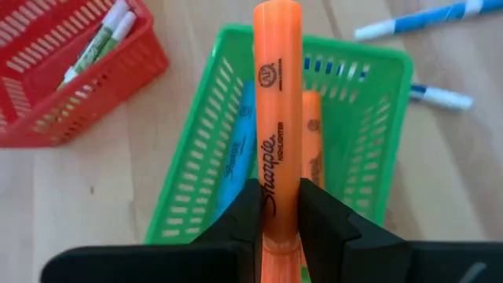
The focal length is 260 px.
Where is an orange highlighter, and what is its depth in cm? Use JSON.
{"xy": [278, 12], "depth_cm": 7.9}
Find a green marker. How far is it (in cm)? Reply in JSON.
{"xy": [122, 30], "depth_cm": 23.1}
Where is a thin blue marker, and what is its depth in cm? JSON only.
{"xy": [432, 16], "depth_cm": 19.1}
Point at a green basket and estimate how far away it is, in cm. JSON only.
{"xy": [358, 75], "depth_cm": 15.7}
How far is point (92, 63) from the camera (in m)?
0.225
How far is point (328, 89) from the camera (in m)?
0.176
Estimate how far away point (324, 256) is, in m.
0.070
